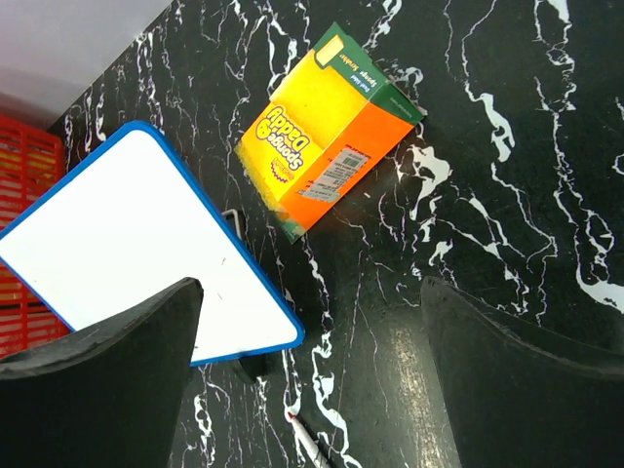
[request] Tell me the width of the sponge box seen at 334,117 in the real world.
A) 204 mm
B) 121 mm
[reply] B
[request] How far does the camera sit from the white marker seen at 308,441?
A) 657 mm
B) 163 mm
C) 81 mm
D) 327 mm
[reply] D
